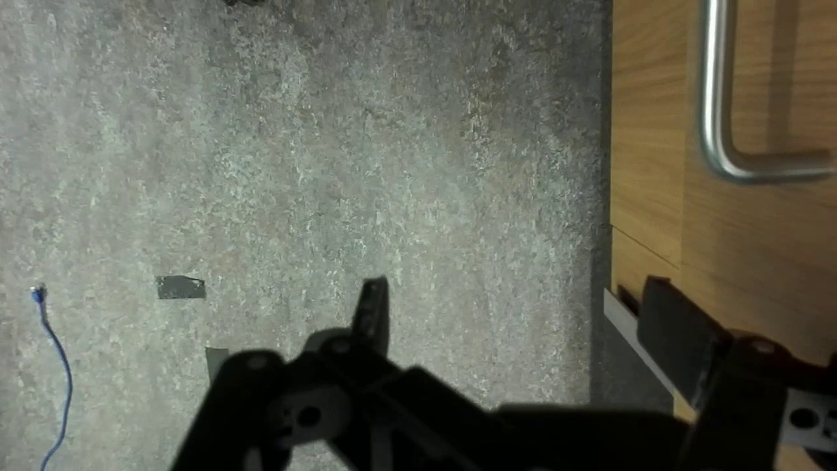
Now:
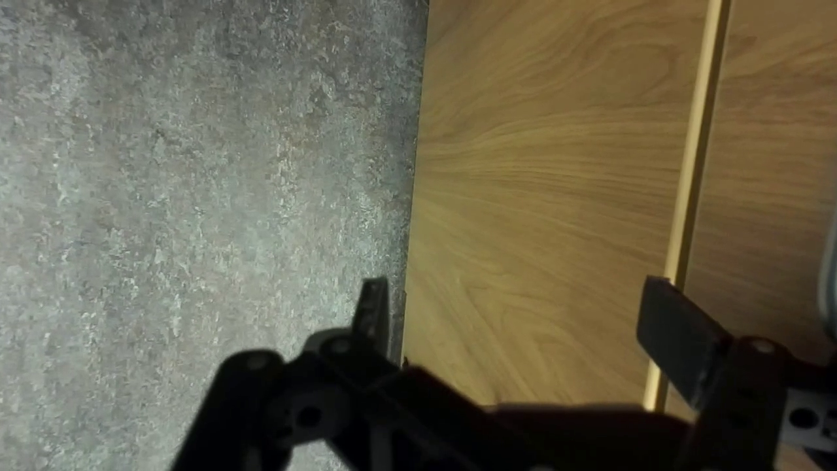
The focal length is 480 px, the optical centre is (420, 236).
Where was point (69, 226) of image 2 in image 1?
[309, 201]
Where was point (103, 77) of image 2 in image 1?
[319, 70]
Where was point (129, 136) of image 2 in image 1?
[344, 117]
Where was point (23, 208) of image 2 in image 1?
[275, 191]
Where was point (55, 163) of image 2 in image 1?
[292, 150]
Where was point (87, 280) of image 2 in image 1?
[327, 244]
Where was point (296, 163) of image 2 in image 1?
[486, 117]
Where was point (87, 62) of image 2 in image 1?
[305, 59]
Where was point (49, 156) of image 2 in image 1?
[287, 145]
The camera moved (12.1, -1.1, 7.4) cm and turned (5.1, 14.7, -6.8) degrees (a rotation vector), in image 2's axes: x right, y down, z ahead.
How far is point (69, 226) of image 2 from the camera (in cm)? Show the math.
Match in image 1: (309, 201)
Lens distortion: small
Without the rotation = (309, 201) rotated by (-5.1, -14.7, 6.8) degrees = (172, 221)
Shift in x = 172 - 69 = 103 px
Pixels from centre = 172 - 420 = -248 px
Depth = (focal length · move right - pixels from centre · move ahead) / shift = (480 · 12.1 - (-248) · 7.4) / 103 = (5808 - (-1835.2)) / 103 = 7643.2 / 103 = 74.2 cm
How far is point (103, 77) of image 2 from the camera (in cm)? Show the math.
Match in image 1: (319, 70)
Lens distortion: small
Without the rotation = (319, 70) rotated by (-5.1, -14.7, 6.8) degrees = (205, 86)
Shift in x = 205 - 103 = 102 px
Pixels from centre = 205 - 420 = -215 px
Depth = (focal length · move right - pixels from centre · move ahead) / shift = (480 · 12.1 - (-215) · 7.4) / 102 = (5808 - (-1591)) / 102 = 7399 / 102 = 72.5 cm
